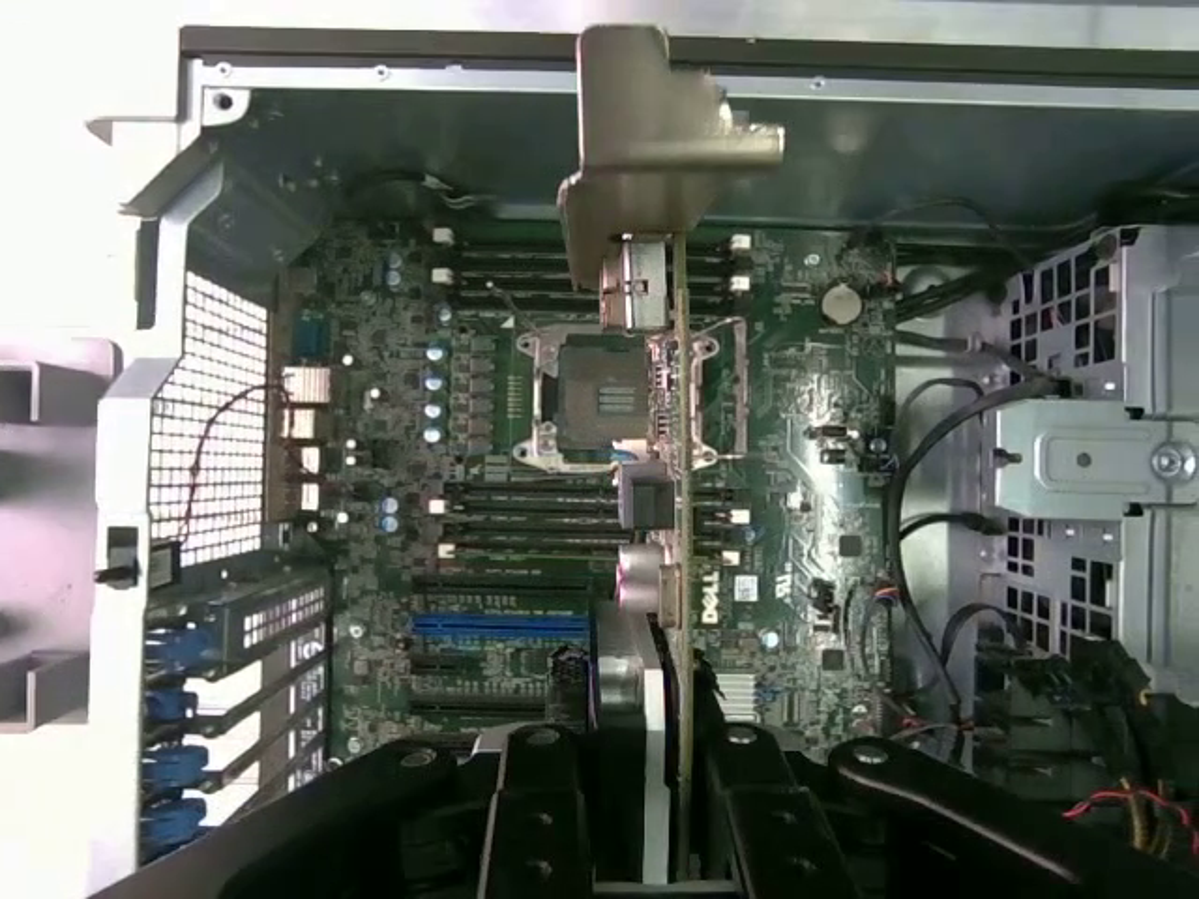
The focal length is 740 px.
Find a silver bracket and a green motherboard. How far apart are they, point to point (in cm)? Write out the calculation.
Silver bracket: at (1080, 459), depth: about 29.6 cm
Green motherboard: at (476, 547), depth: about 37.3 cm
Offset in the image plane: about 26.0 cm
Depth offset = 37.3 - 29.6 = 7.7 cm
Total distance = sqrt(offset in the image plane^2 + depth offset^2) = sqrt(26.0^2 + 7.7^2) = 27.1 cm
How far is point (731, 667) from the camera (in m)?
0.37
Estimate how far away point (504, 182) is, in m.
0.33
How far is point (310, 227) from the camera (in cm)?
32.2
